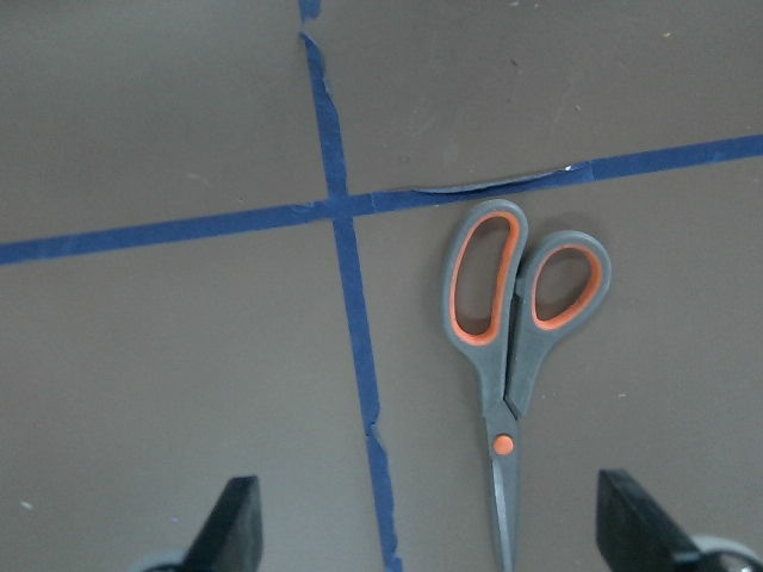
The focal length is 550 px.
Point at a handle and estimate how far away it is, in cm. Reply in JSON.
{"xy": [485, 348], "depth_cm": 27.0}
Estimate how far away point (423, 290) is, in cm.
26.9
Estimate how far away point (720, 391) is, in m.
0.282
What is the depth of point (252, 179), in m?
0.256
